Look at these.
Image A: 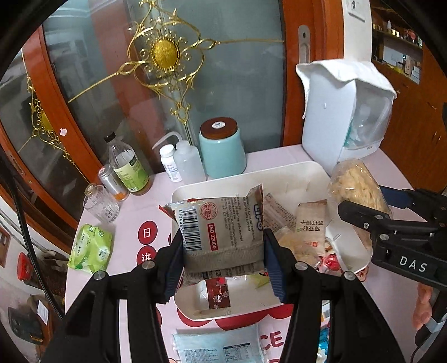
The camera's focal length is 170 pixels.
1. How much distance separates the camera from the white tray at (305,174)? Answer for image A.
14.0 inches
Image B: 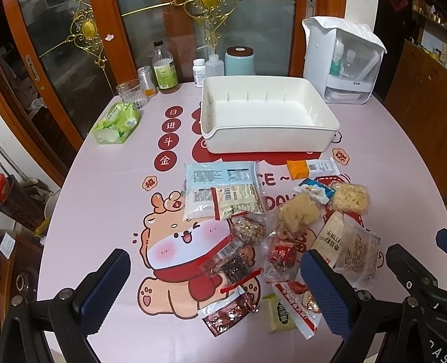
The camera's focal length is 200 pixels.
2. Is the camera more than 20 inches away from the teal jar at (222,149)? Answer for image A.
no
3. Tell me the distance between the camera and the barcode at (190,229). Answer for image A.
4.0 inches
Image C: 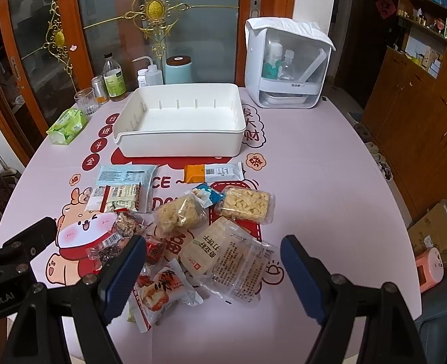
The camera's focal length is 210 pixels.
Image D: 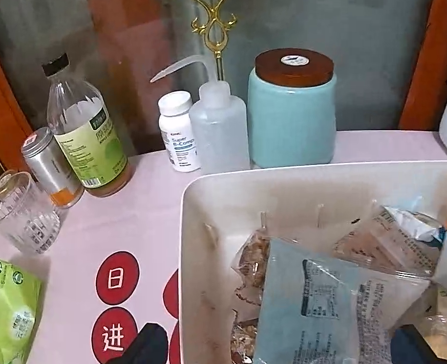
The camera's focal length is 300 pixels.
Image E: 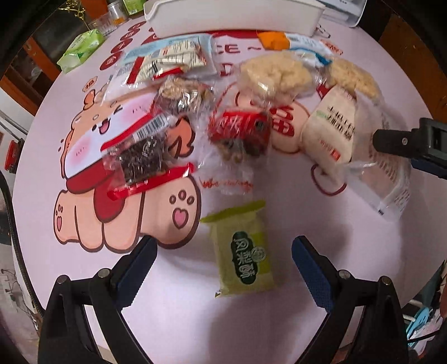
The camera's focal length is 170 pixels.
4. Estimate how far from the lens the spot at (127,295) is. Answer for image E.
2.5 inches
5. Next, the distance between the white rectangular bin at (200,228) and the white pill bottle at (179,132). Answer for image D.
5.1 inches
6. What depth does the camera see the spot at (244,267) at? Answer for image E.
4.3 inches
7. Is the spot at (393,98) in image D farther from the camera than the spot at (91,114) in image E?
yes
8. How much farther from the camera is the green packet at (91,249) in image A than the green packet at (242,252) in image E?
7.9 inches
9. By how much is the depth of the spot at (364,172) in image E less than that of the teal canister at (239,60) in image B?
17.6 inches
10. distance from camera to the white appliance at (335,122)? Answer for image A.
11.5 inches
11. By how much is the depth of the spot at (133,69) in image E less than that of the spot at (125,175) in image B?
12.0 inches
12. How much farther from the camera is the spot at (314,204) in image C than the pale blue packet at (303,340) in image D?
9.4 inches
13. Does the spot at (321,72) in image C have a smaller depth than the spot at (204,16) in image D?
no
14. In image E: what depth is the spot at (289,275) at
4.7 inches
